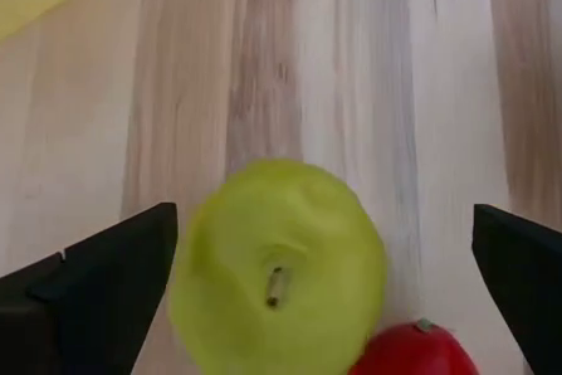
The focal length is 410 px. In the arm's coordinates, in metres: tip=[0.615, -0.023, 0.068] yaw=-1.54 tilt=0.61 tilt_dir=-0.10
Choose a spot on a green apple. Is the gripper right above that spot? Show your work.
Green apple: pixel (277, 263)
Going straight down, the gripper lands at: (320, 221)
Gap right in the image: about -0.012 m
Gap up in the image: about -0.012 m
Image right, in the arm's axes = (cos(yaw), sin(yaw)) = (cos(-1.54), sin(-1.54)) = (0.031, -1.000)
Image up, in the arm's axes = (-sin(yaw), cos(yaw)) = (1.000, 0.031)
Move = gap right * image right + gap up * image up = -0.012 * (0.031, -1.000) + (-0.012) * (1.000, 0.031) = (-0.012, 0.012) m
New position = tip + move = (0.615, -0.023) + (-0.012, 0.012) = (0.603, -0.011) m
Length of the move = sqrt((-0.012)^2 + 0.012^2) = 0.017 m
Lined up (within 0.02 m)? 0.017 < 0.02, so yes
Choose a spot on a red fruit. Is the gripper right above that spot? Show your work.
Red fruit: pixel (419, 352)
Going straight down, the gripper lands at: (320, 221)
Gap right in the image: about 0.039 m
Gap up in the image: about -0.042 m
Image right, in the arm's axes = (cos(yaw), sin(yaw)) = (cos(-1.54), sin(-1.54)) = (0.031, -1.000)
Image up, in the arm's axes = (-sin(yaw), cos(yaw)) = (1.000, 0.031)
Move = gap right * image right + gap up * image up = 0.039 * (0.031, -1.000) + (-0.042) * (1.000, 0.031) = (-0.041, -0.040) m
New position = tip + move = (0.615, -0.023) + (-0.041, -0.040) = (0.574, -0.063) m
Length of the move = sqrt((-0.041)^2 + (-0.040)^2) = 0.057 m
Lined up (within 0.02 m)? 0.057 >= 0.02, so no
